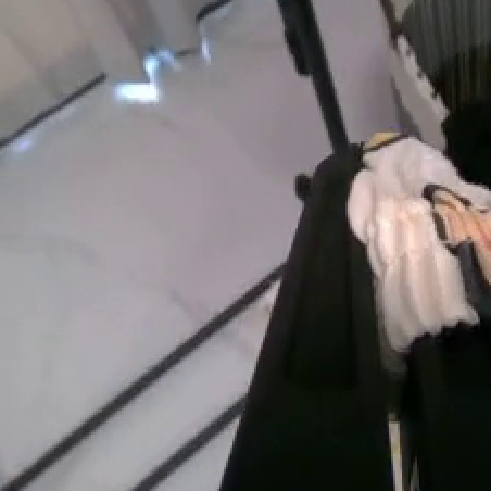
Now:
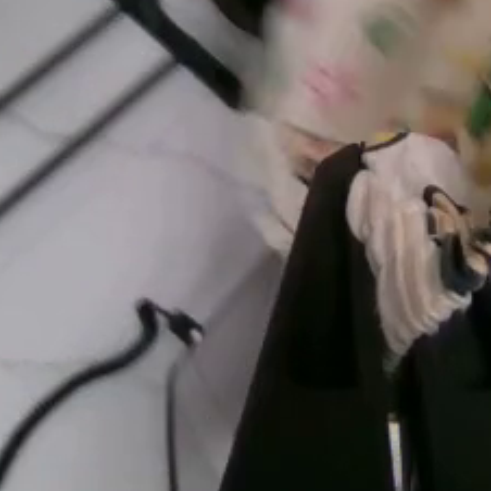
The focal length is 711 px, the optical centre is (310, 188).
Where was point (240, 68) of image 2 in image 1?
hidden
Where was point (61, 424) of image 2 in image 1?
out of view
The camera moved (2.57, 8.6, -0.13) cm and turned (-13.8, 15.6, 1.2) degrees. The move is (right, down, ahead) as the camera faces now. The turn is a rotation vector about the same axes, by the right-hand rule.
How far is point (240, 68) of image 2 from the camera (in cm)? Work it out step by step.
In image 1: hidden, so can't triangulate
Estimated depth ≈ 115.9 cm
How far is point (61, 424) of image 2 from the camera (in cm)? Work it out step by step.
In image 1: out of view, so can't triangulate
Estimated depth ≈ 93.9 cm
